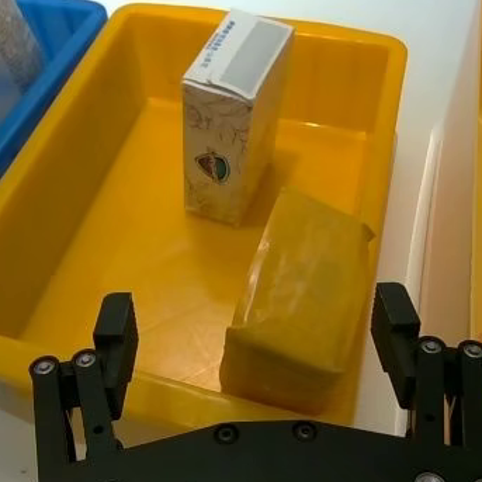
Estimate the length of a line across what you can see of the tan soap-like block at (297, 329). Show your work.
Actual span ≈ 7.3 cm
Edge pixels: (270, 403), (341, 210)
Apparent span = sqrt((341 - 270)^2 + (403 - 210)^2) = 206 px
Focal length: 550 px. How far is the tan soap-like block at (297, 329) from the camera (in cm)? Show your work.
Distance from the camera = focal length * actual span / apparent span = 550 * 7.3 / 206 = 19.5 cm
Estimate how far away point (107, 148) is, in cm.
34.3
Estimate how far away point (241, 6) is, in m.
0.459
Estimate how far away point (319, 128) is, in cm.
36.3
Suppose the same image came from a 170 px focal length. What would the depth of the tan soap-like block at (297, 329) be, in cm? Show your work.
Distance from the camera = focal length * actual span / apparent span = 170 * 7.3 / 206 = 6.0 cm
